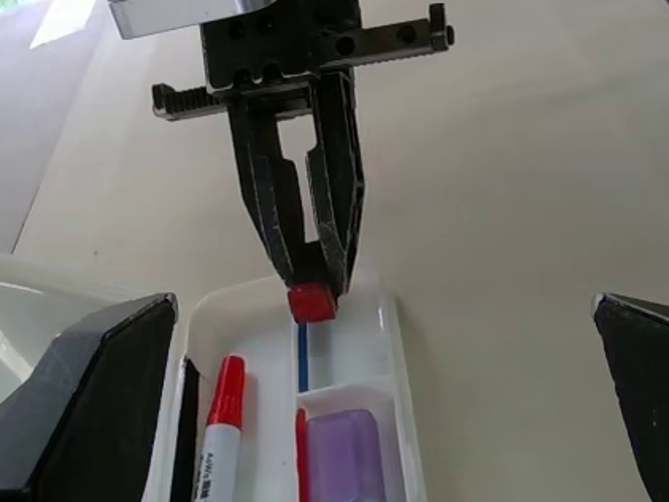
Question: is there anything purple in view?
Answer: yes, there is

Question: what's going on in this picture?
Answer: a black robot gripper is holding a small red object above a white divided tray with a few items in it, on a pale surface.

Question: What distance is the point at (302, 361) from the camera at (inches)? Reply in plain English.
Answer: Seen from the camera, the point at (302, 361) lies at a depth of 9.9 inches.

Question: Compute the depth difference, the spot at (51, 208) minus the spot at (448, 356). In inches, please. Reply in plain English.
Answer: Measured from the camera, the spot at (51, 208) sits behind the spot at (448, 356) by 6.8 inches.

